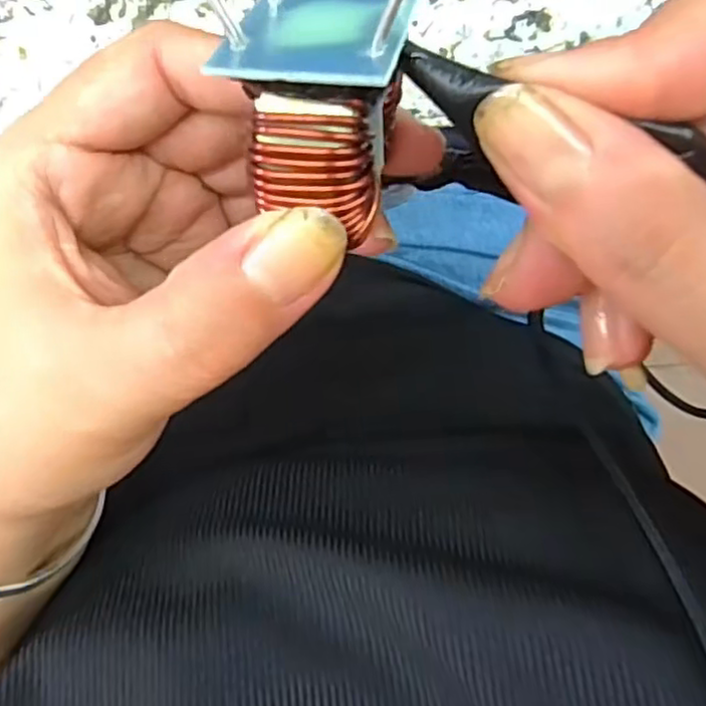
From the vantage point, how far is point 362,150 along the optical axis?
106 millimetres

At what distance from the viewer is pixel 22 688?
0.639ft

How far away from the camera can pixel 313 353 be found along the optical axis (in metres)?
0.305

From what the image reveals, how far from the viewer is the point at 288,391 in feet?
1.000

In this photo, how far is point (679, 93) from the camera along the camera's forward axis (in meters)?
0.094

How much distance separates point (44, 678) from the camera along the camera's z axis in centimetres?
19.6

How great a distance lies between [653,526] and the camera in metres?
0.190

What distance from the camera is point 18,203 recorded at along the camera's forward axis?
0.127 m
